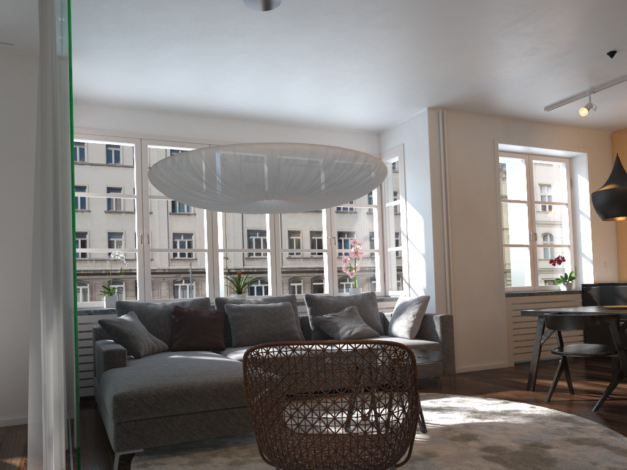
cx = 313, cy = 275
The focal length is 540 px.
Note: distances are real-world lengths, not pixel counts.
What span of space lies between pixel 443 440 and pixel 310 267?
52327mm

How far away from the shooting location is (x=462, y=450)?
2.93m

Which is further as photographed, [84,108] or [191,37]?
[84,108]

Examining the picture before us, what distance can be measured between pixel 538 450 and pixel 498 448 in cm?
21

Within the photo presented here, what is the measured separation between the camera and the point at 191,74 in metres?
4.62

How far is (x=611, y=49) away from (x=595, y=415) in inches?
116

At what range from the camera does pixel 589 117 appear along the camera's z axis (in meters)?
6.21

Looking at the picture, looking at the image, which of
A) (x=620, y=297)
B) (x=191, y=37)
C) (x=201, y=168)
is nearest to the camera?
(x=201, y=168)

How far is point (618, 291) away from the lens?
19.9ft

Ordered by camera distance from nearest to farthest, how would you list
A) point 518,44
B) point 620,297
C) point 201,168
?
point 201,168 → point 518,44 → point 620,297

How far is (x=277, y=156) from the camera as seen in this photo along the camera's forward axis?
270 centimetres

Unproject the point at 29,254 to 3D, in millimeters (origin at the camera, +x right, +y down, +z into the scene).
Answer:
(-2124, -156, 4052)

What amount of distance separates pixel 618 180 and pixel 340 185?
265 centimetres

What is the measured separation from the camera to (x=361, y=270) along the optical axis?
55031 millimetres

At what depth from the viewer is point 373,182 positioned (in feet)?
10.6

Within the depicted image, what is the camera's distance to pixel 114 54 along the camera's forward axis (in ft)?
13.8

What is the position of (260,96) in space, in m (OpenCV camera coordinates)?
(-0.51, -1.72, 5.18)

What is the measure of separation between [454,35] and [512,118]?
7.81 feet

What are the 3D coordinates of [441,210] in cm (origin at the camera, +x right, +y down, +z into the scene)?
(135, -68, 569)

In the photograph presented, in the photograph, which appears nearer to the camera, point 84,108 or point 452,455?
point 452,455

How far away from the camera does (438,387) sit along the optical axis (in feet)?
16.0

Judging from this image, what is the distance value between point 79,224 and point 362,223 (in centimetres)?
3011
